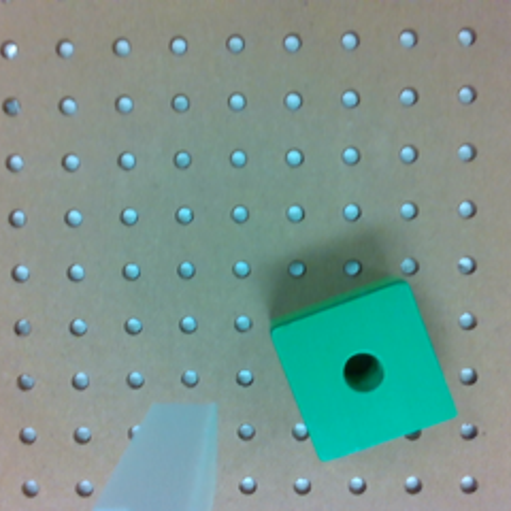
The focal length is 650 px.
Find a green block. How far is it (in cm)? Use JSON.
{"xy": [358, 363], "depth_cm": 29.3}
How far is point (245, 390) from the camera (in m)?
0.30
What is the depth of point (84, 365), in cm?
30.1
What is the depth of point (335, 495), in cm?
30.2
